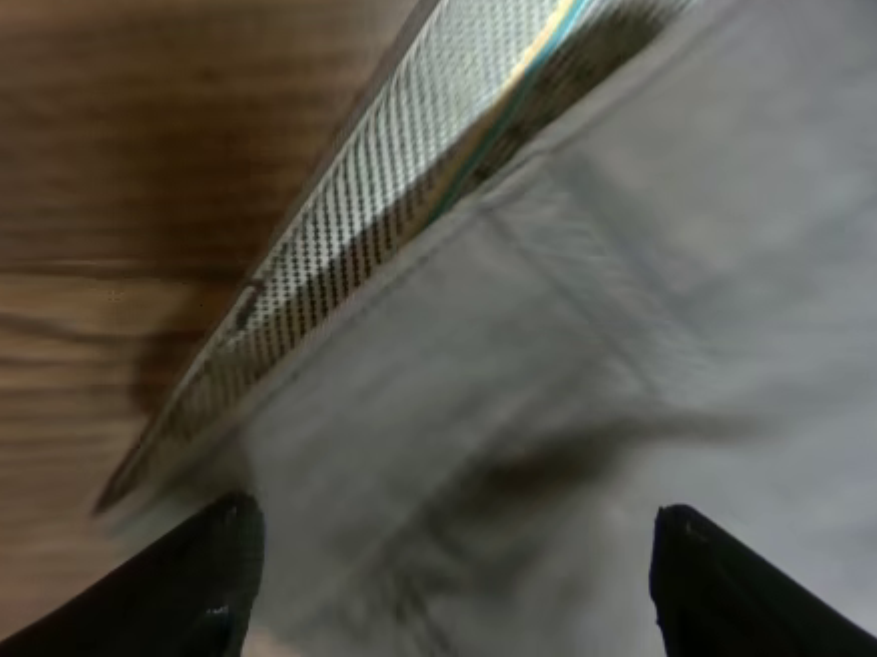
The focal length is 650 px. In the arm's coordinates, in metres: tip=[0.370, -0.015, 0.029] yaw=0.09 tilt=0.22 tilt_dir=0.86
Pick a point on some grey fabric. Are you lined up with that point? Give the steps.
Grey fabric: pixel (747, 315)
Spot straight below the gripper: (425, 399)
Gap right in the picture ≈ 0.071 m
Gap up in the picture ≈ 0.015 m
Picture right, in the arm's axes = (cos(yaw), sin(yaw)) = (cos(0.09), sin(0.09)) = (0.996, 0.090)
Picture up, in the arm's axes = (-sin(yaw), cos(yaw)) = (-0.090, 0.996)
Move = gap right × picture right + gap up × picture up = 0.071 × (0.996, 0.090) + 0.015 × (-0.090, 0.996) = (0.069, 0.021) m
New position = tip + move = (0.370, -0.015) + (0.069, 0.021) = (0.439, 0.006) m
Length of the move = √(0.069² + 0.021²) = 0.072 m
Lined up (within 0.02 m)? 0.072 ≥ 0.02, so no
